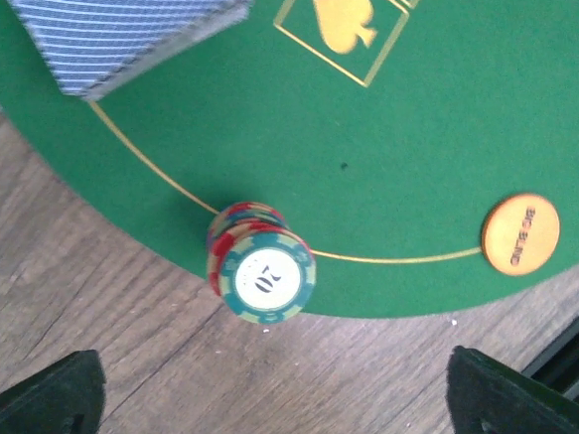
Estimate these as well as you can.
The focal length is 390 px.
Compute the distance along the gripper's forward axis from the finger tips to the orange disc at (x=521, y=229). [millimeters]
137 millimeters

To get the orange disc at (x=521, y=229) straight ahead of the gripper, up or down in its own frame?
down

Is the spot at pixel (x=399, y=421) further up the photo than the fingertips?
nope

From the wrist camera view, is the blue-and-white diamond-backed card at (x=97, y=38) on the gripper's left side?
yep

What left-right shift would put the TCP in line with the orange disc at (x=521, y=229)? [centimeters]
right by 14.7 centimeters

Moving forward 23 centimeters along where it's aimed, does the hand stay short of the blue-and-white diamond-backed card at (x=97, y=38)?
nope

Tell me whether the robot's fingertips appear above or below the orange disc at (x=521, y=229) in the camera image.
below

